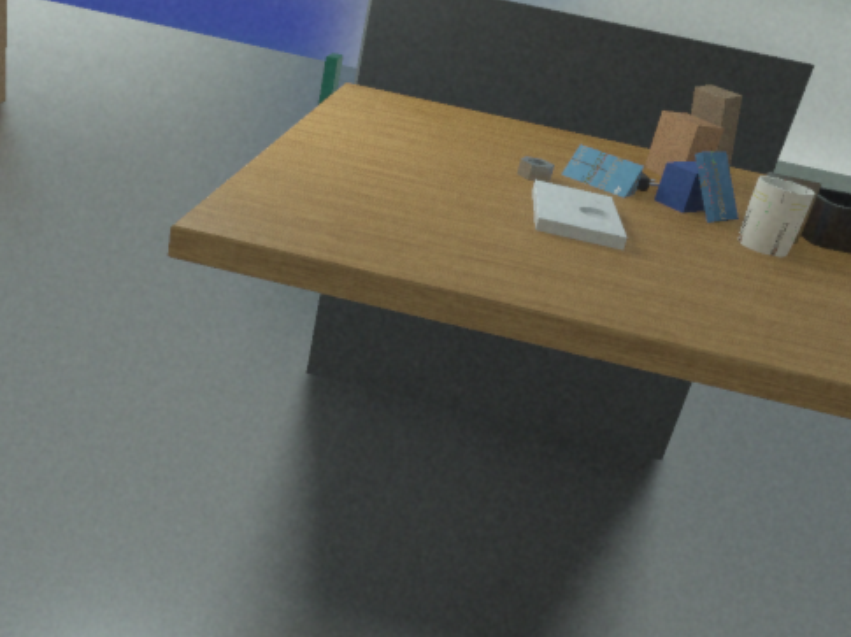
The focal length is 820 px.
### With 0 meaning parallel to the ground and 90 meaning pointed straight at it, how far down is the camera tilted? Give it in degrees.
26

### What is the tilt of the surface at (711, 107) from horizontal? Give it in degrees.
76

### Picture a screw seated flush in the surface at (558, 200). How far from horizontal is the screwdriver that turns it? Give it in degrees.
90

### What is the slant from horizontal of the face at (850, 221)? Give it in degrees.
90

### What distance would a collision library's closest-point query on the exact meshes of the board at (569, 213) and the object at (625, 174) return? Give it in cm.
7

